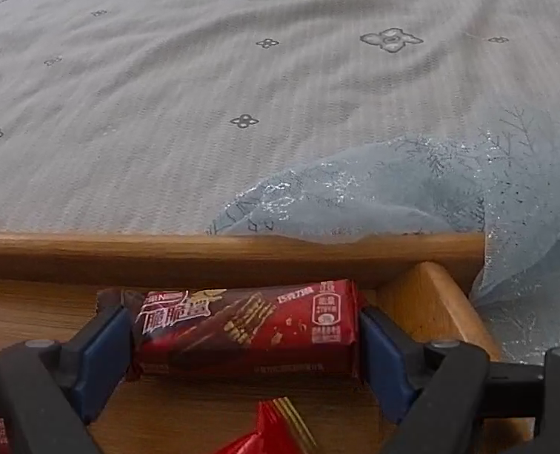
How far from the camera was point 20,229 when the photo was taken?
0.236m

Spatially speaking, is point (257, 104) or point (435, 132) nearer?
point (435, 132)

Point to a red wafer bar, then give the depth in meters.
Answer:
(251,326), 0.139 meters

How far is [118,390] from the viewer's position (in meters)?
0.164

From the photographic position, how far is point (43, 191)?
254mm

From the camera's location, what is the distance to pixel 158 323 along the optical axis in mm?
142

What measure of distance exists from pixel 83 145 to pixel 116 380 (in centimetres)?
19.1

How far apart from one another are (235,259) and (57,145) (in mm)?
154

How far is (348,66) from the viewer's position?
30.7 cm

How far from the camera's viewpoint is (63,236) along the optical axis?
0.629ft

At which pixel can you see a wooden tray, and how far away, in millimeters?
(118, 246), 186 millimeters

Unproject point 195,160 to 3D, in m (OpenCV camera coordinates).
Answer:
(-0.040, -0.031, 0.259)

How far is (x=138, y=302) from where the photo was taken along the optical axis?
0.150 m

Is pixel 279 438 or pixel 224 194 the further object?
pixel 224 194

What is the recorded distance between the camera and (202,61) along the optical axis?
32.7cm

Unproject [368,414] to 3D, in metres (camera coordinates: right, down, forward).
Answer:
(0.025, 0.053, 0.149)

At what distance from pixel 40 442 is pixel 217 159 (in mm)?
205

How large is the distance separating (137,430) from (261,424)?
5.1 cm

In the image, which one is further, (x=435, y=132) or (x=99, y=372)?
(x=435, y=132)
